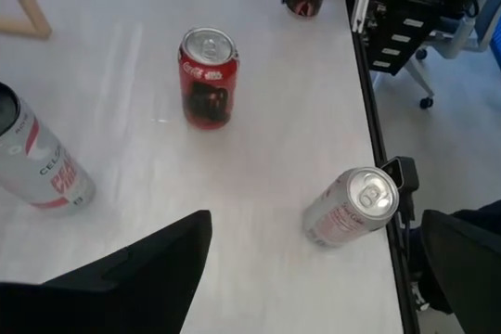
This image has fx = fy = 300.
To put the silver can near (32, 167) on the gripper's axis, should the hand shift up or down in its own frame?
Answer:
down
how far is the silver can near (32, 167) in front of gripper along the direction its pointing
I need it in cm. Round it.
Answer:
12 centimetres
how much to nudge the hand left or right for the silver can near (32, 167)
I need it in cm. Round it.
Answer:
21 centimetres to the left
